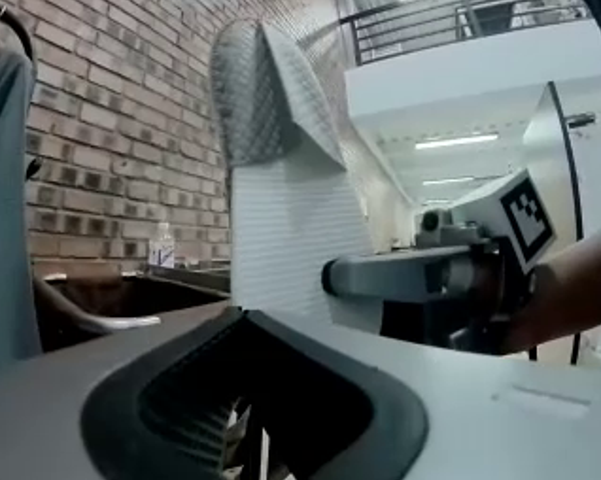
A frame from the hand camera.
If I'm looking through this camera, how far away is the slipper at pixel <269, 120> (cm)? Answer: 19.0 cm.
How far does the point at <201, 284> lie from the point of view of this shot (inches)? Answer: 25.7 in.
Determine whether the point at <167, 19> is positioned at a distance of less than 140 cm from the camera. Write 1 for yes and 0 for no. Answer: 1
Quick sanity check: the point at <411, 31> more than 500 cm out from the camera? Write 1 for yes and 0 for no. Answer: 0
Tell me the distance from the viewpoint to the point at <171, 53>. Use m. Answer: 0.818 m.
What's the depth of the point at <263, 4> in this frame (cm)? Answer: 141.7 cm.
